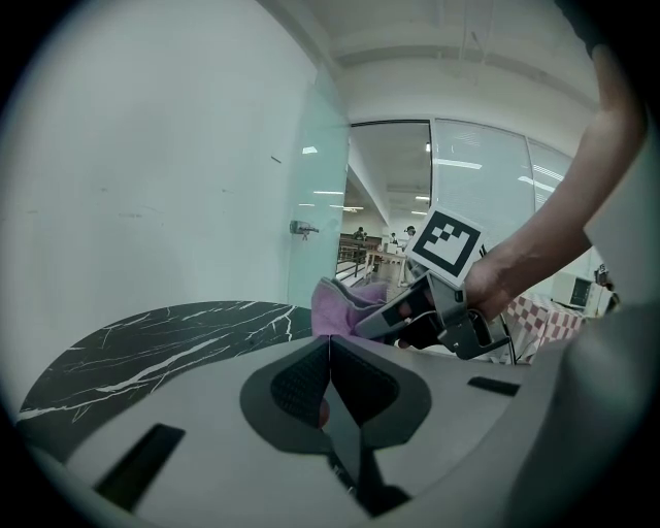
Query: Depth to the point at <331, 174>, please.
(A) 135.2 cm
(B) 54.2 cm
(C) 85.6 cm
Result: A
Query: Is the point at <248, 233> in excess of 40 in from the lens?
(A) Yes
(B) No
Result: B
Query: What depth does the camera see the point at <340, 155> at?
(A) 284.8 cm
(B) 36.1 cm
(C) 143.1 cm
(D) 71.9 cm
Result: C
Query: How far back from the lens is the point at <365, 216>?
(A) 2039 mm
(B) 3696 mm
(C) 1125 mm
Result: B
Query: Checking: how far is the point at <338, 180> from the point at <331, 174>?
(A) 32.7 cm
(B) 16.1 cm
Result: B
